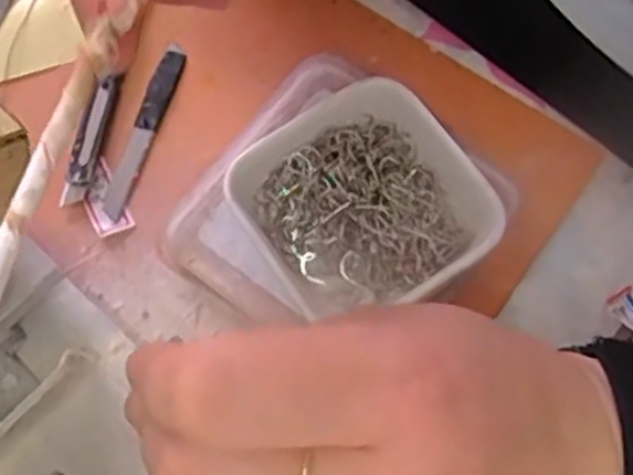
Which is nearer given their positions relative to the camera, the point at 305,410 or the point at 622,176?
the point at 305,410

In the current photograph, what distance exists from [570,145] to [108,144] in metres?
0.190

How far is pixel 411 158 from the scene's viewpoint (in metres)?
0.321

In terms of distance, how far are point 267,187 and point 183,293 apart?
0.053 m

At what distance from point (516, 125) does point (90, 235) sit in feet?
0.590

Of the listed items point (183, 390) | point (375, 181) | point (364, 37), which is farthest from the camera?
point (364, 37)

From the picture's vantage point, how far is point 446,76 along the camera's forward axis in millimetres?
348

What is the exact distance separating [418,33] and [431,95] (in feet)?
0.107

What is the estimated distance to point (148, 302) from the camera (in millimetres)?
321

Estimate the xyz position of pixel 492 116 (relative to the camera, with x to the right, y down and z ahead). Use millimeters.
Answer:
(73, -50, 343)

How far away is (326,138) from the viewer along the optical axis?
1.043ft

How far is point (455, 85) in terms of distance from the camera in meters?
0.347

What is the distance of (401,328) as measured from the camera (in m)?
0.172

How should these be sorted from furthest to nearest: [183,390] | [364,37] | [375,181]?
[364,37], [375,181], [183,390]

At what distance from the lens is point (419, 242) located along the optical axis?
304 mm

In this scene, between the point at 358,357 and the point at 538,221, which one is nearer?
the point at 358,357

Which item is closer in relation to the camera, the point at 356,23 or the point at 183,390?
the point at 183,390

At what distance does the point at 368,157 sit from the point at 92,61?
0.159m

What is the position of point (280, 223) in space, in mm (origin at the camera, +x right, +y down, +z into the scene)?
(-14, -5, 313)

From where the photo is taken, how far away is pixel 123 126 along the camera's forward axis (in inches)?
13.56

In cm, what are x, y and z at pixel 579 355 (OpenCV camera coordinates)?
(7.4, 3.3, 23.2)

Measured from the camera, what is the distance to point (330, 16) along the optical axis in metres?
0.355

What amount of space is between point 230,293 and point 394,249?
0.219ft
